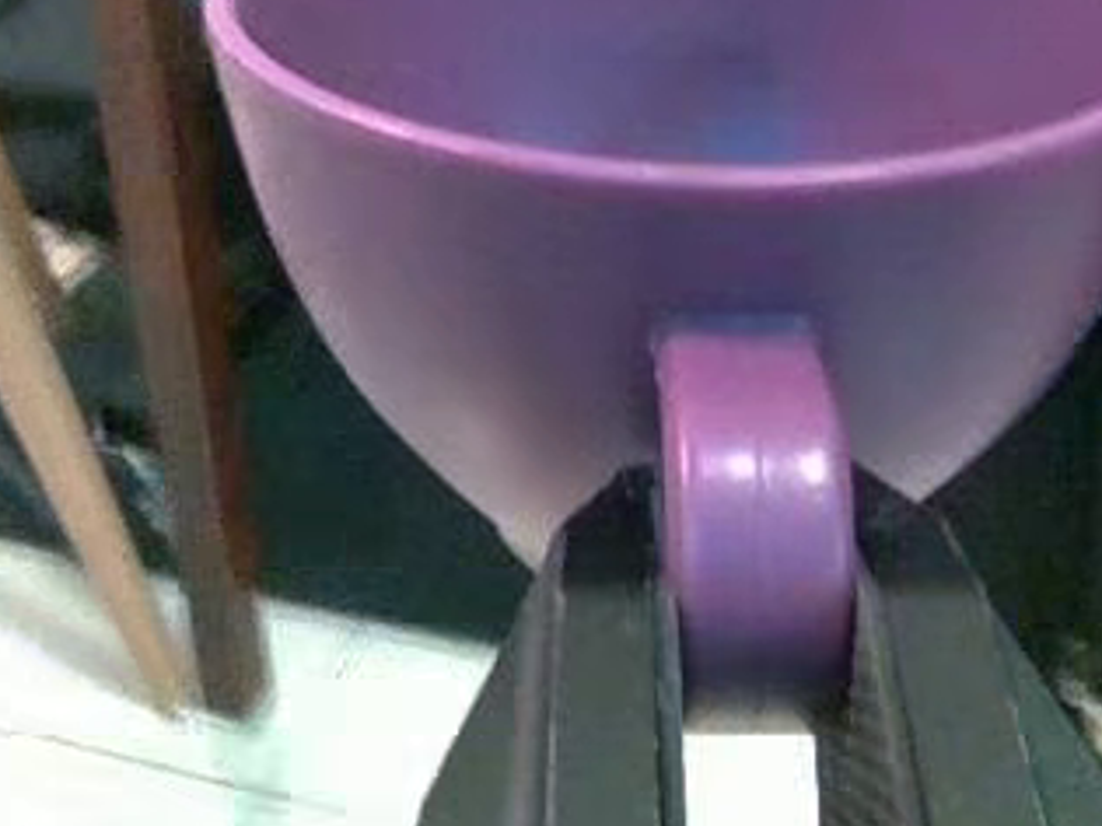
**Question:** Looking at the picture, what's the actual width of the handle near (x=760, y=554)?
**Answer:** roughly 0.012 m

